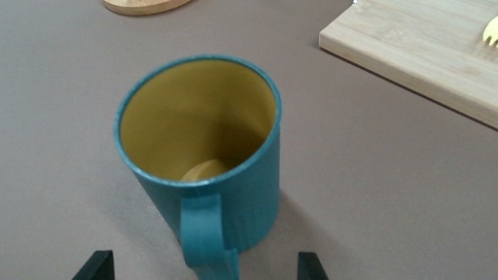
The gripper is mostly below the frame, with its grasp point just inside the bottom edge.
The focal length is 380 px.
To face the handle near <211, 250> head-on, the hand should translate 3 mm to the right and 14 mm up.
In my own camera frame, to point at the cup near <201, 156> I have to go up.
The left/right gap between the gripper fingers and the cup near <201, 156> measures 9 mm to the left.
The forward offset of the cup near <201, 156> from the gripper's fingertips along the gripper's pointing direction is 114 mm.
